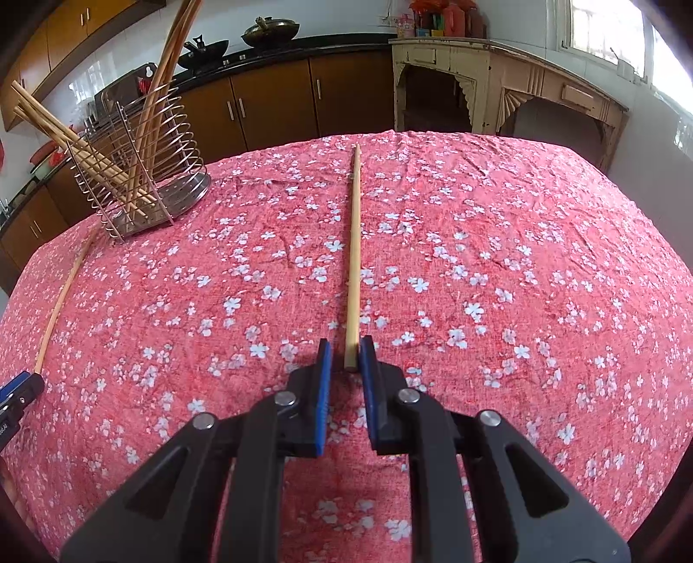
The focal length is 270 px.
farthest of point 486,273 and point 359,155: Point 359,155
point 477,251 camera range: 164 mm
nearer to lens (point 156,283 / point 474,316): Point 474,316
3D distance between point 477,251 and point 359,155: 169 mm
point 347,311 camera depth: 139 mm
